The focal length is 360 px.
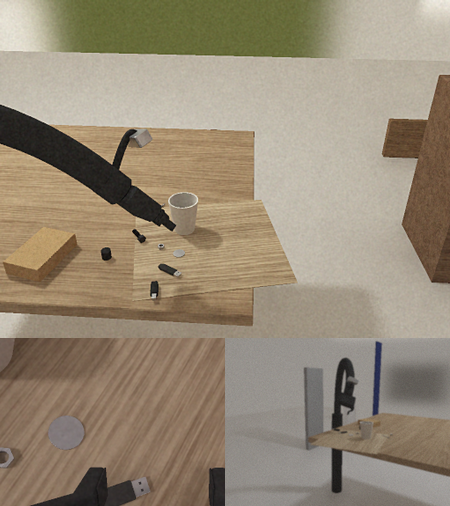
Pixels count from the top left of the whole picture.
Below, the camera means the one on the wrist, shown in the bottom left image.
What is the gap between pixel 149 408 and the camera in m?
0.291

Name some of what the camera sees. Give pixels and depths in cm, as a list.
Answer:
- coin (66, 432): 27.3 cm
- plug (126, 492): 26.4 cm

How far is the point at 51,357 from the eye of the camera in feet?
0.941

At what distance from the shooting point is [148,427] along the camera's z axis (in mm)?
287

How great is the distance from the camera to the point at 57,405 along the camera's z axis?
0.279 meters

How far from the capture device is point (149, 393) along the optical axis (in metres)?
0.294

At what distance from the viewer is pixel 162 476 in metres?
0.279

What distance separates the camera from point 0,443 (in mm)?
266

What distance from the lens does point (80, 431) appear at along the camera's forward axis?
275 mm
